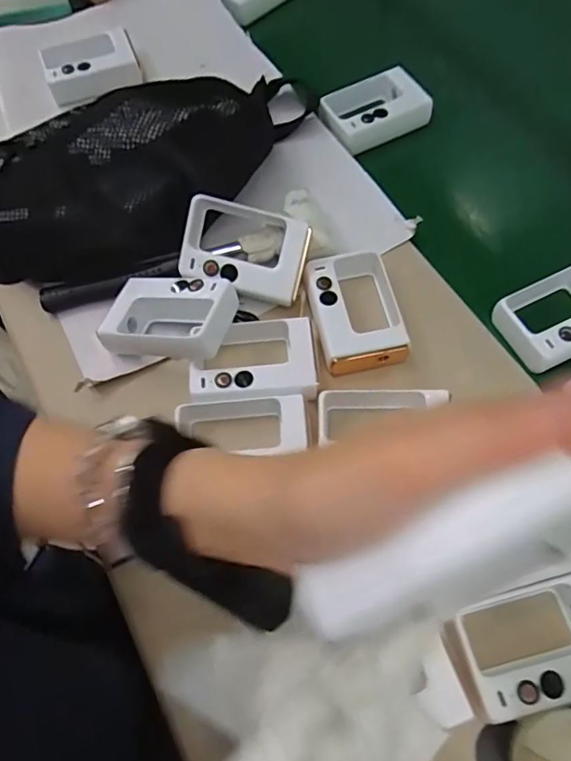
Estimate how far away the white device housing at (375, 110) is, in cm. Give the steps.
Opposite edges: (330, 129), (425, 91)
Actual span ≈ 10.4 cm
Apparent span = √((425 - 330)² + (129 - 91)²) = 102 px
Focal length ≈ 510 px
Depth = focal length · actual span / apparent span = 510 · 10.4 / 102 = 52.0 cm
